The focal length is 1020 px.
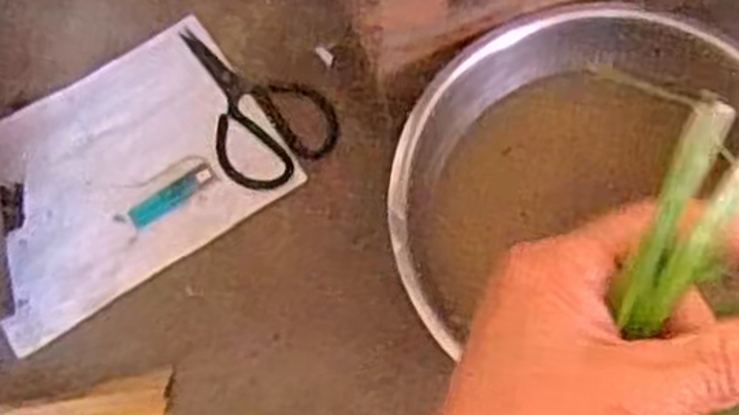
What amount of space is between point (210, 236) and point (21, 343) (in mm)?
166

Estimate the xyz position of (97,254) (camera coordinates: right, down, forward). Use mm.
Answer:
(-222, 38, 864)

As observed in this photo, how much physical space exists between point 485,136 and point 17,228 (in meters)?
0.391

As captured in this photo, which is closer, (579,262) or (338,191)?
(579,262)

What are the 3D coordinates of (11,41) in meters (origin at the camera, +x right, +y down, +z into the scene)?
(-0.312, -0.146, 0.927)

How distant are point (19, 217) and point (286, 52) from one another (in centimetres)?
26.1

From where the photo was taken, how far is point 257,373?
2.705ft

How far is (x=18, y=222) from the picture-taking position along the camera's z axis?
87.0cm

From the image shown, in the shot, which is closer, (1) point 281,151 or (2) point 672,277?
(2) point 672,277

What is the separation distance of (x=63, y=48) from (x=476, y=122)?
1.243 ft

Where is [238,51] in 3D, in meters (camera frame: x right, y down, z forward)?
(-0.114, -0.138, 0.914)

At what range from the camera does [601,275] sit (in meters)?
0.284

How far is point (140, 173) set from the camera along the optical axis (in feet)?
2.880

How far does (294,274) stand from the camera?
84.5cm

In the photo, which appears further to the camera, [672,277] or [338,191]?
[338,191]

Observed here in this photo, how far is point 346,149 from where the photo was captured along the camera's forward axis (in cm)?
87.8

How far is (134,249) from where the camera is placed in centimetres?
86.4

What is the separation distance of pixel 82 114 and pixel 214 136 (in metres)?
0.113

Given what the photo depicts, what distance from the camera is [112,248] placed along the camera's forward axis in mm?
864

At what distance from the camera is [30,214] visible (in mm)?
872

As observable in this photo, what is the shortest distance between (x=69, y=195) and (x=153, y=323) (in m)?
0.133
